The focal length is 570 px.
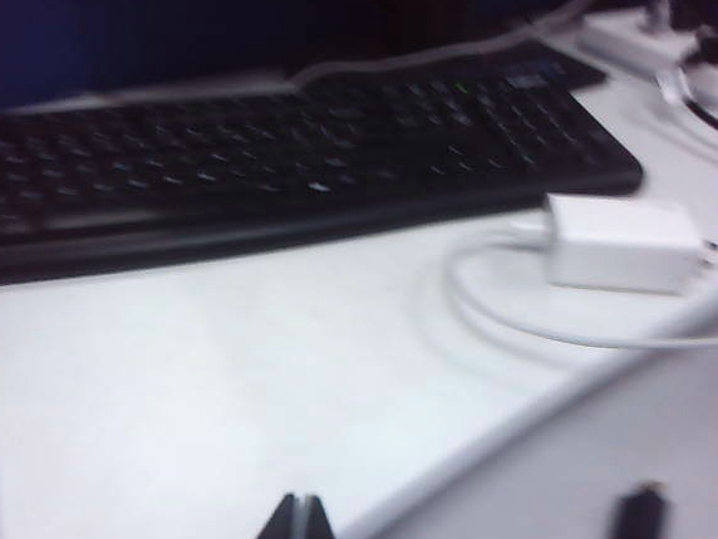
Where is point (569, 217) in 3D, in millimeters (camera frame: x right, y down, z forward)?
(107, -26, 290)

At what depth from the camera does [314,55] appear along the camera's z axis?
0.544 m

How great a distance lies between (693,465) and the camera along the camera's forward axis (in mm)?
264

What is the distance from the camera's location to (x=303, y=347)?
0.857 feet

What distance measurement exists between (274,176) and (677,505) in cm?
26.3

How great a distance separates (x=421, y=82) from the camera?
41.7cm

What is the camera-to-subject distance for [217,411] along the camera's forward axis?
23.4 centimetres

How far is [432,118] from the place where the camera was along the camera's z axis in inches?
15.22

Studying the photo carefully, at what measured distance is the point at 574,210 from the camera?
0.296 meters

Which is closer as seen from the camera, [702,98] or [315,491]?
[315,491]

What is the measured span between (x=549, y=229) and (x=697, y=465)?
0.132 metres

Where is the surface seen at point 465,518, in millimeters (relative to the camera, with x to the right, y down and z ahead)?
(45, 106, 242)

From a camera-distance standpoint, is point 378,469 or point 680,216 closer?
point 378,469

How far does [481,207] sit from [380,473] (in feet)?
0.604

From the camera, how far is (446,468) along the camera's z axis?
8.51 inches

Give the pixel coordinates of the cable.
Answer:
(485, 305)

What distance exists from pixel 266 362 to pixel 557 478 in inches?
5.57

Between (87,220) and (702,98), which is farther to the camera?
(702,98)
